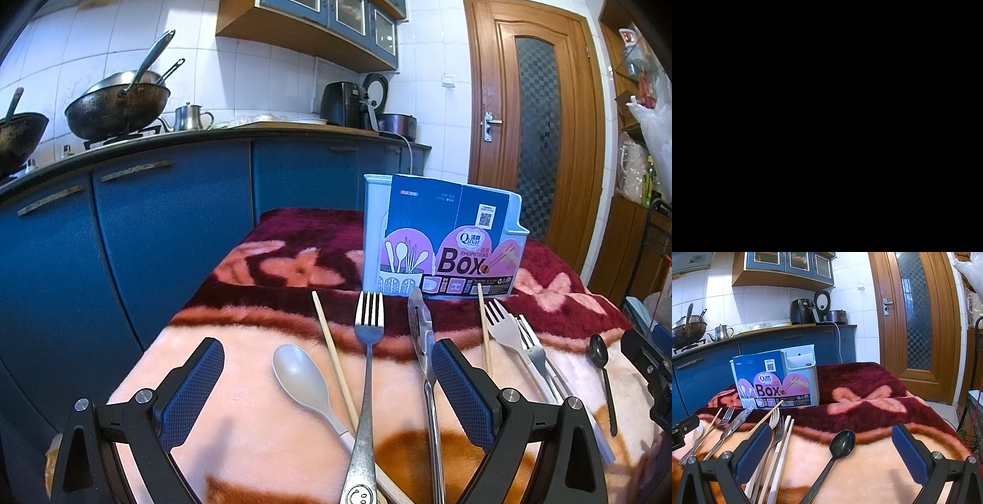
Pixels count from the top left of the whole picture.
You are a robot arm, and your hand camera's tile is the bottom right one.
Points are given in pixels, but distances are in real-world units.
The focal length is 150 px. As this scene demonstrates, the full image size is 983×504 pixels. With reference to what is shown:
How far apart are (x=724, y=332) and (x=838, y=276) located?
1.369 metres

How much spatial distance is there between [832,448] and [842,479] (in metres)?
0.040

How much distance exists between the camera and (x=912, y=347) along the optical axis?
1219 mm

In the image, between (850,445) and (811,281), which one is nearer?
(850,445)

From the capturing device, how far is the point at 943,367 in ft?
3.509

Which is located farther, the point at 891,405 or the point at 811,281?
the point at 811,281

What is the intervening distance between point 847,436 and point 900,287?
1.475 m

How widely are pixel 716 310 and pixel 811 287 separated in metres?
1.073

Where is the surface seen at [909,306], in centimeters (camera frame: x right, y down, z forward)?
(76.6, -69.3, 109.8)

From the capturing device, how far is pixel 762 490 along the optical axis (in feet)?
0.337

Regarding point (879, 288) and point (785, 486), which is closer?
point (785, 486)

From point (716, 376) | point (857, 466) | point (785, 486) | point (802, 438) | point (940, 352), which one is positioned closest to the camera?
point (785, 486)

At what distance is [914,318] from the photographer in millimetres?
1108

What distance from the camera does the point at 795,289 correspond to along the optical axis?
1.411 meters

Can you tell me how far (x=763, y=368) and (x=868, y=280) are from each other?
152.6 centimetres

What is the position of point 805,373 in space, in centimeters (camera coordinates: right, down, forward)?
(-4.0, -0.8, 26.8)

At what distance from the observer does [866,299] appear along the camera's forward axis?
1348 mm

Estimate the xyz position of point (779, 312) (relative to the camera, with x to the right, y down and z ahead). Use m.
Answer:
(-0.493, -0.671, 1.324)

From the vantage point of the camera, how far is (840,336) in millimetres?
1358

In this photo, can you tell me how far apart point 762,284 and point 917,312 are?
4.856 feet

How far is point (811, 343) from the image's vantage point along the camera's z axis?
106.0 cm

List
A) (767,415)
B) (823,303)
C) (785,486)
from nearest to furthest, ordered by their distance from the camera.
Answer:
1. (785,486)
2. (767,415)
3. (823,303)

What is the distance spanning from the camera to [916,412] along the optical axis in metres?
0.204
